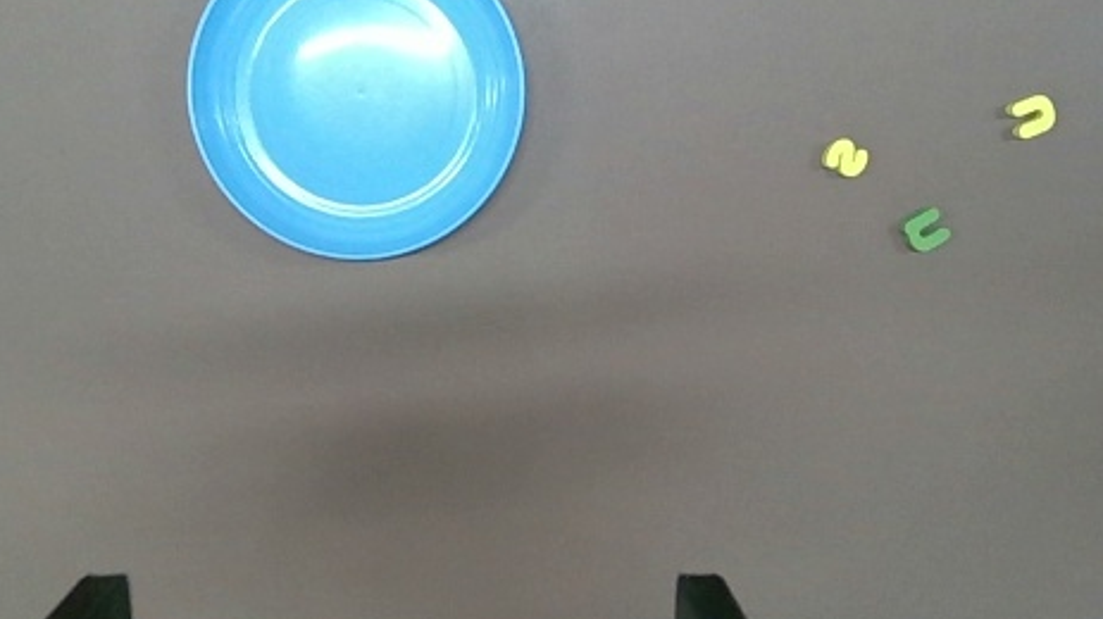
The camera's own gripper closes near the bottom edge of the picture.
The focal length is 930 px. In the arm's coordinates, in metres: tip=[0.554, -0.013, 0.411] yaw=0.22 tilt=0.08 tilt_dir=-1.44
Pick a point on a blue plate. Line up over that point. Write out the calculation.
Blue plate: pixel (353, 70)
Spot straight below the gripper: (453, 232)
Offset right in the image ≈ -0.058 m
Offset up in the image ≈ 0.100 m
Image right, in the arm's axes = (cos(yaw), sin(yaw)) = (cos(0.22), sin(0.22)) = (0.976, 0.218)
Image up, in the arm's axes = (-sin(yaw), cos(yaw)) = (-0.218, 0.976)
Move = offset right × image right + offset up × image up = -0.058 × (0.976, 0.218) + 0.100 × (-0.218, 0.976) = (-0.078, 0.085) m
New position = tip + move = (0.554, -0.013) + (-0.078, 0.085) = (0.476, 0.072) m
Length of the move = √((-0.078)² + 0.085²) = 0.115 m
Lined up already (within 0.02 m)? 0.115 ≥ 0.02, so no
